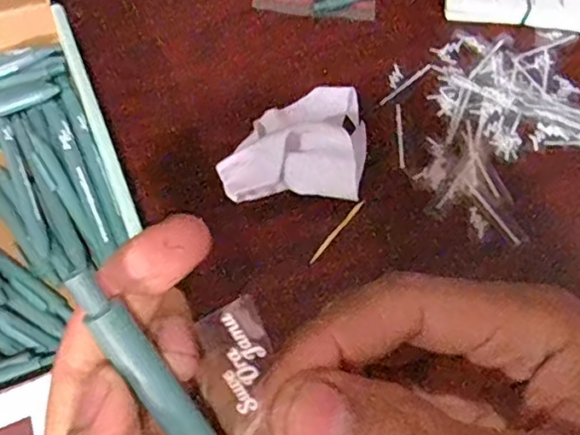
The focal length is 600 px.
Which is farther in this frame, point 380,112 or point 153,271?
point 380,112

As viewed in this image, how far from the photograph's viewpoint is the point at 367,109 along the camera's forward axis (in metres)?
0.442

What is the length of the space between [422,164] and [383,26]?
0.412ft

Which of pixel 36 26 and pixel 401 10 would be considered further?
pixel 401 10

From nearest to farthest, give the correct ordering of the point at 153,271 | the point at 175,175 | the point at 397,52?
the point at 153,271
the point at 175,175
the point at 397,52

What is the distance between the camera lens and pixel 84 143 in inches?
15.15

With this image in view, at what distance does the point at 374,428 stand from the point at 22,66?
15.04 inches

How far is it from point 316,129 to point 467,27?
18.0 centimetres

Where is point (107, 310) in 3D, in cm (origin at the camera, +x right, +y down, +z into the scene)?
(-4.3, 2.2, 14.2)

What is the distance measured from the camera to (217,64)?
456 millimetres

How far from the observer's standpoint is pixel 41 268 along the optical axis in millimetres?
360

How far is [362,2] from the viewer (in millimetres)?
482

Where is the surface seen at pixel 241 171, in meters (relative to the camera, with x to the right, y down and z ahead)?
(-0.031, -0.029, 0.384)

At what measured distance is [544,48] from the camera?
47.2cm

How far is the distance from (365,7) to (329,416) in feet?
1.340

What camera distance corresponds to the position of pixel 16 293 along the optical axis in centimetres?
35.0

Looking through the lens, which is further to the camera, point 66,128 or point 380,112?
point 380,112

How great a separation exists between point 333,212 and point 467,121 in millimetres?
130

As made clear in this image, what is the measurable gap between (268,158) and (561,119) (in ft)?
0.723

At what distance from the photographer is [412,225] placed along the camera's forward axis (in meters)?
0.397

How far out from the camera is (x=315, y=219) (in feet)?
1.279

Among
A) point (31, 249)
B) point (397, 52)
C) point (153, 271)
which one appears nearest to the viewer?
point (153, 271)

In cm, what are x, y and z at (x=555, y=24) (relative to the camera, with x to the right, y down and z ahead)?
(21.1, -15.3, 47.9)
